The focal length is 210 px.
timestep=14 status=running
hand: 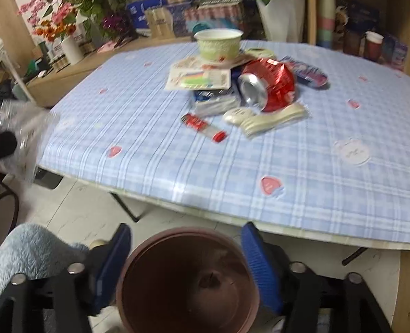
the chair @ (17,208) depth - 0.939 metres
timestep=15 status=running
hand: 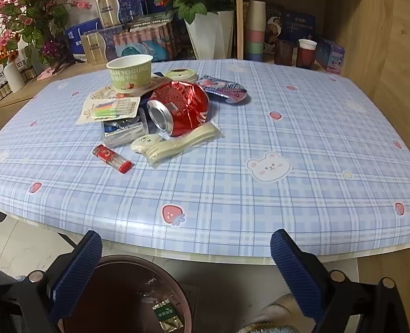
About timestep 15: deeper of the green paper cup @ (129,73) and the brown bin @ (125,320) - the brown bin
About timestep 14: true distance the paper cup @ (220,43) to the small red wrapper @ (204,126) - 0.148 metres
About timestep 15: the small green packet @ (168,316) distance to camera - 0.469 metres
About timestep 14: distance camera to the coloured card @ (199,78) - 0.334 metres
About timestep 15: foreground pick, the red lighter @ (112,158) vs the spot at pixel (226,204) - the spot at pixel (226,204)
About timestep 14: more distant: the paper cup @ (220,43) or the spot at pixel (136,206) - the spot at pixel (136,206)
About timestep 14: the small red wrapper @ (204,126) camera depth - 0.330 metres
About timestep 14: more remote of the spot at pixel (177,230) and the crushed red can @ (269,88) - the spot at pixel (177,230)
